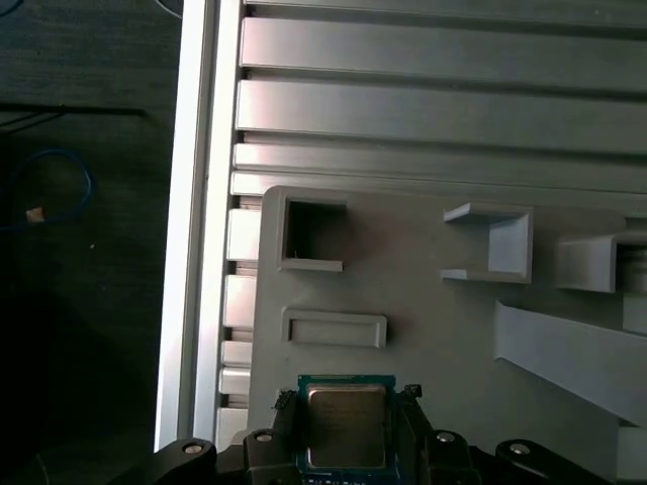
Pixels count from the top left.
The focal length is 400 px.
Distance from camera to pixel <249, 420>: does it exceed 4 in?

yes

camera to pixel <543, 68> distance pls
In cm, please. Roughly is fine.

Around 25 cm.

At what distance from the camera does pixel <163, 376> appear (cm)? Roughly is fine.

Depth: 24 cm.

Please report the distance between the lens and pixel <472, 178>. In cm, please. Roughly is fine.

25 cm.

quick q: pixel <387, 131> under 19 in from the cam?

yes

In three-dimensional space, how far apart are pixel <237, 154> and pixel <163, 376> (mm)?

Approximately 142 mm.

